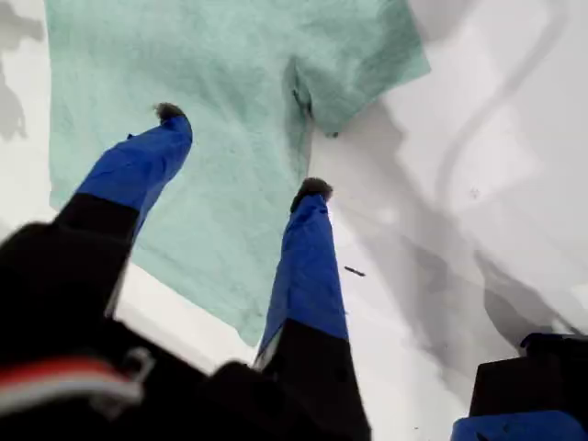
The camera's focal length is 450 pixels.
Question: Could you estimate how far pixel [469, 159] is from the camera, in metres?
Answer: 0.267 m.

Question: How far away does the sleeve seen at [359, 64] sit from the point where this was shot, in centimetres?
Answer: 28.2 cm.

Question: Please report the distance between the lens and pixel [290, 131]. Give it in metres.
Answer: 0.320 m.

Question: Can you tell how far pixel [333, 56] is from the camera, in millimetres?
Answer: 289 mm.

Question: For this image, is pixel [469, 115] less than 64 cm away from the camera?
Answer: Yes.

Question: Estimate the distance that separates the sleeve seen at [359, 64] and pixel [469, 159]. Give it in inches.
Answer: 3.5 in.

